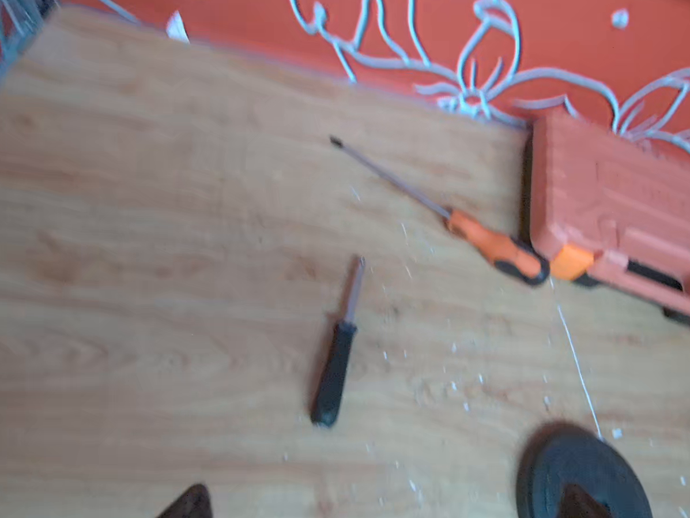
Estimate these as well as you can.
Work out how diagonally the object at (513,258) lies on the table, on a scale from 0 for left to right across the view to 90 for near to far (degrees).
38 degrees.
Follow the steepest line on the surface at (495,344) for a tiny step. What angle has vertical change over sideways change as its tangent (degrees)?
0 degrees.
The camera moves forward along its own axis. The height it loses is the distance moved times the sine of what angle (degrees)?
57 degrees.
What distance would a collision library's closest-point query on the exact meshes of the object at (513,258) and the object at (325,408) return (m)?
0.088 m.
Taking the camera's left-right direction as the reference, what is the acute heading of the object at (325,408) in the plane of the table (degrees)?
77 degrees.
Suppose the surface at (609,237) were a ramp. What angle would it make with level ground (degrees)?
4 degrees.
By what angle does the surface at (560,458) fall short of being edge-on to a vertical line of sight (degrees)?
82 degrees.
